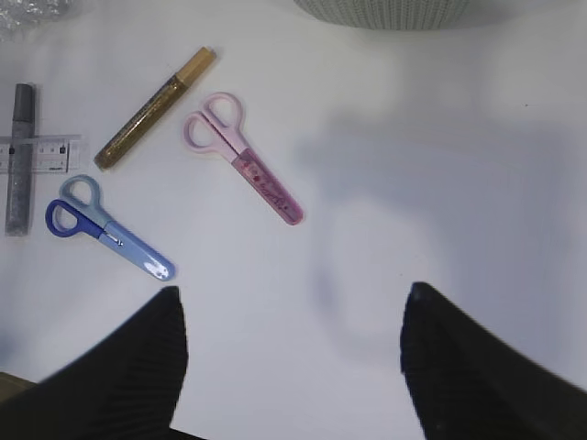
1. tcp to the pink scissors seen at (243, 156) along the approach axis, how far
0.231 m
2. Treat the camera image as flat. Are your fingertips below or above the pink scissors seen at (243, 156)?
below
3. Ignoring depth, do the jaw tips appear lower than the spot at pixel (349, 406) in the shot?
no
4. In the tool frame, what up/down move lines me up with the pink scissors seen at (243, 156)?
0.038 m down
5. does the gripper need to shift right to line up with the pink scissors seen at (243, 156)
no
